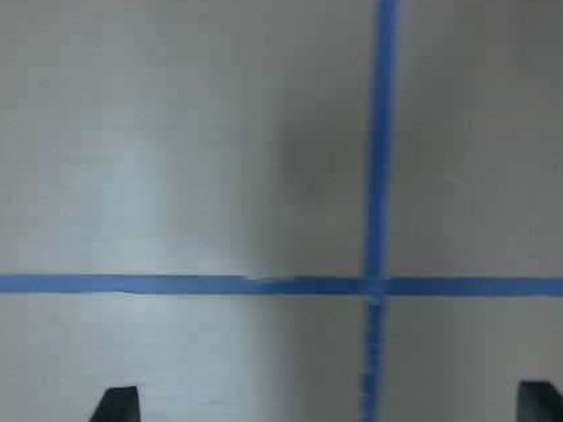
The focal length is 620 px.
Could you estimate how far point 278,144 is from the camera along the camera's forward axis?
296mm

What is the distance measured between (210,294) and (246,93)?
10.3 cm

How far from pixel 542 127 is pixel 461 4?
69 millimetres

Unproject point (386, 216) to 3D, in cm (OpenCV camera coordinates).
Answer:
(5.1, 0.2, 30.2)

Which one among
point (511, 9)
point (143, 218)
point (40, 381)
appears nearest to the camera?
point (511, 9)

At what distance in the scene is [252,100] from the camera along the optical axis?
0.955ft

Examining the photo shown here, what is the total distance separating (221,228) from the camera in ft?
1.004

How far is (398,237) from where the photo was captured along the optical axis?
1.000ft

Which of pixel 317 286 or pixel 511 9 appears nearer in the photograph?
pixel 511 9

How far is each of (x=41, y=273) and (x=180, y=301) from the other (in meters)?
0.071

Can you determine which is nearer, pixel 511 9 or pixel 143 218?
pixel 511 9

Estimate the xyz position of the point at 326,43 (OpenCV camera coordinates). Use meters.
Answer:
(0.021, -0.078, 0.284)

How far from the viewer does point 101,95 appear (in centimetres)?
29.2

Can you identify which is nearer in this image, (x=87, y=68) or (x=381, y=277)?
(x=87, y=68)

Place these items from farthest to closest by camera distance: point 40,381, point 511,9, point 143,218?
1. point 40,381
2. point 143,218
3. point 511,9

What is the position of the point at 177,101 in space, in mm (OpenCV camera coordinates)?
(-50, -52, 292)

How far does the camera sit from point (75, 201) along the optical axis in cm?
30.5

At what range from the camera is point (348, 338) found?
0.318 meters

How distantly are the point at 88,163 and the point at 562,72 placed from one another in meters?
0.229

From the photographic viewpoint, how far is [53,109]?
294 millimetres

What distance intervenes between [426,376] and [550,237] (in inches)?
3.66

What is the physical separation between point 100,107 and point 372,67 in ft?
0.429

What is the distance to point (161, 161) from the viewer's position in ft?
0.981
